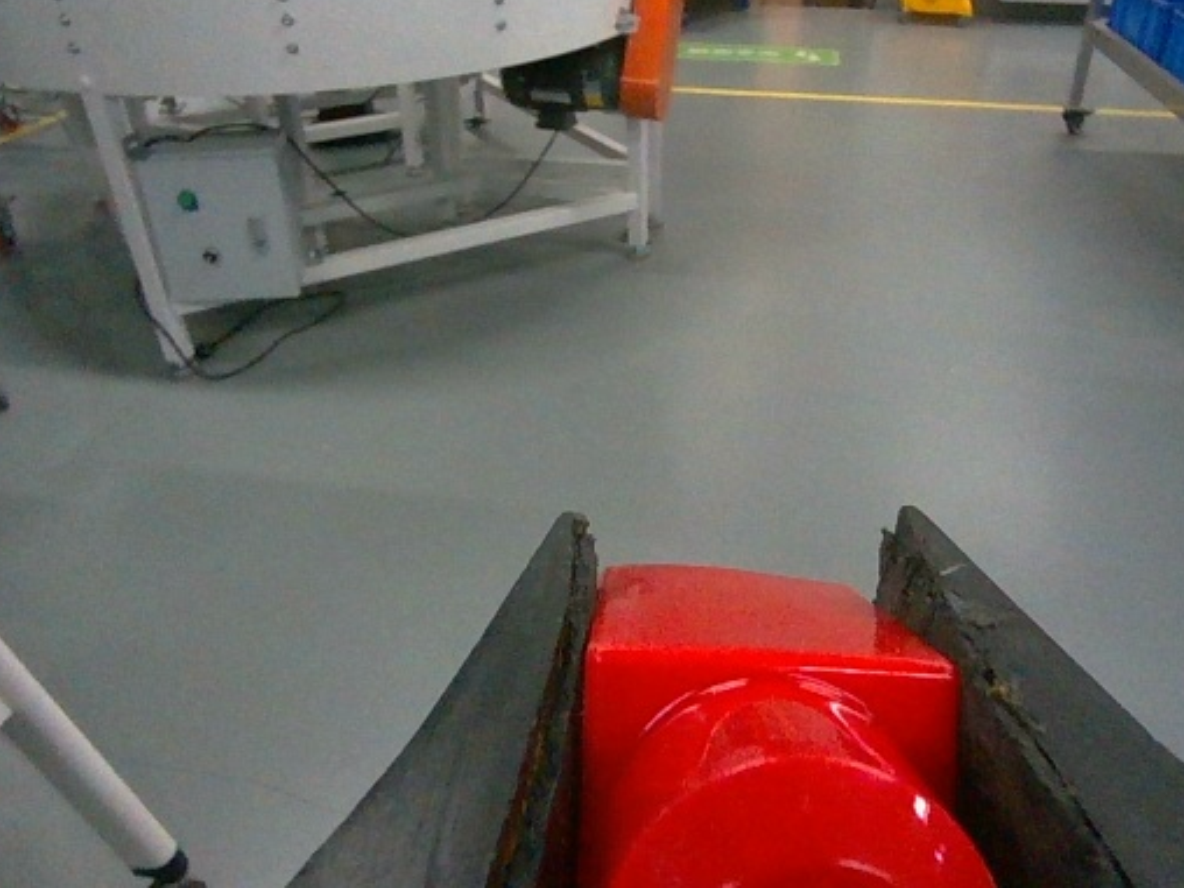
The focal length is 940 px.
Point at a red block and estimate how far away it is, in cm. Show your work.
Position in the image: (765, 705)
Opposite edges: (583, 726), (956, 726)
Apparent span = 956 − 583 = 373 px
Physical span ≈ 3.1 cm
Depth = focal length × physical span / apparent span = 940 × 3.1 / 373 = 7.8 cm
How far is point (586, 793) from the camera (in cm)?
7.5
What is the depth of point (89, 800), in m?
0.948
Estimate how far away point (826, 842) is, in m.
0.061
